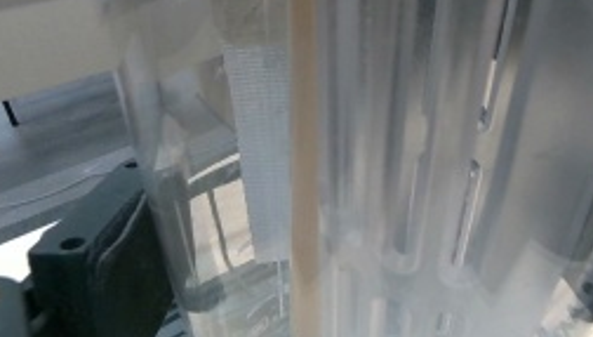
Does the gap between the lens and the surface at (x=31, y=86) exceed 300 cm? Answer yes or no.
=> no
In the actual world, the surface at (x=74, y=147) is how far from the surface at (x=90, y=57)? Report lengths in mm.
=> 448
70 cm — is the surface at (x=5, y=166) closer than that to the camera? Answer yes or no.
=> no
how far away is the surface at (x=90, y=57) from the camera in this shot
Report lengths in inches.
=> 56.6
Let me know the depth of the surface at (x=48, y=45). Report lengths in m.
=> 1.372
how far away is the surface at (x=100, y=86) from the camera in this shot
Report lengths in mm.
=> 2195
